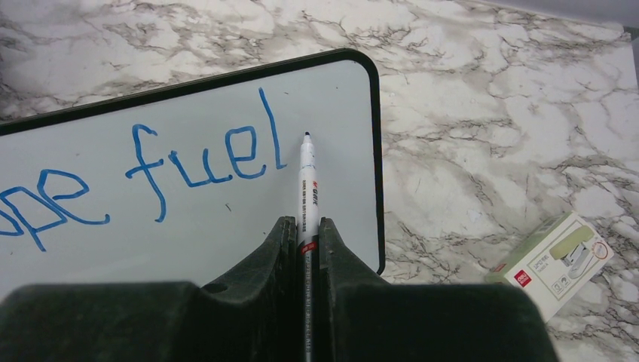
**If you measured straight from the surface at (119, 35) to the surface at (186, 24) with a ruler, what would you get, in centimetres? Digits only.**
8.4

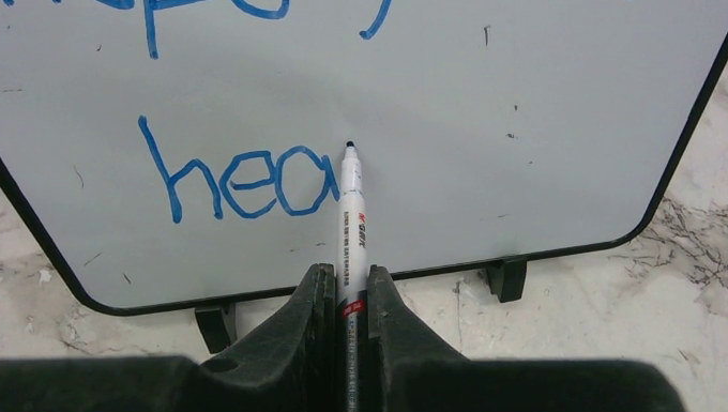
**If you measured straight from the surface at (579, 80) to the surface at (488, 86) with a ruler, what would you get, in centimetres? Digits only.**
3.8

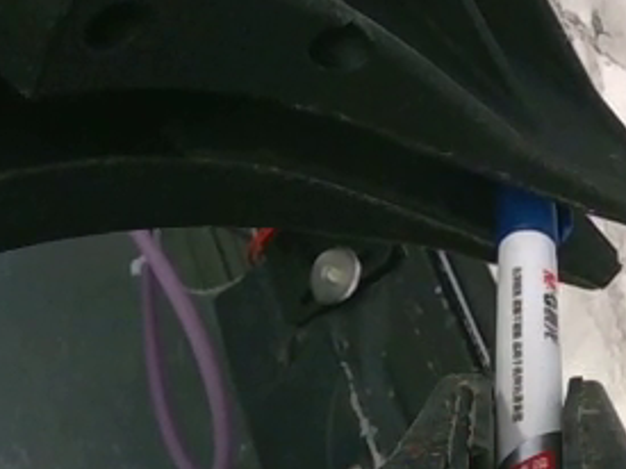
**If you measured straight from the surface at (21, 140) to the surface at (217, 196) with a ruler, what would you get, in centimetres? Digits only.**
3.1

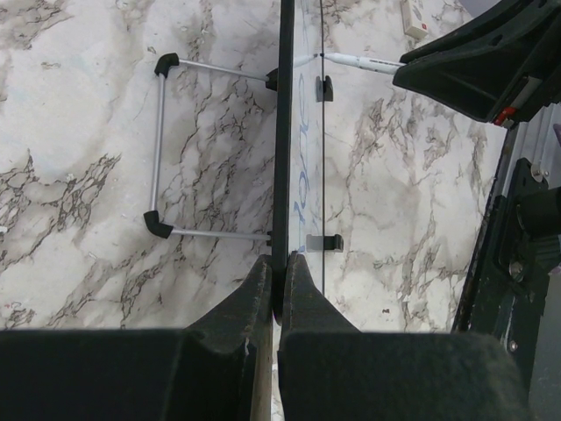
**If you measured straight from the surface at (413, 341) to the surface at (132, 241) with a ruler, what would you get, in centimetres? Digits only.**
28.3

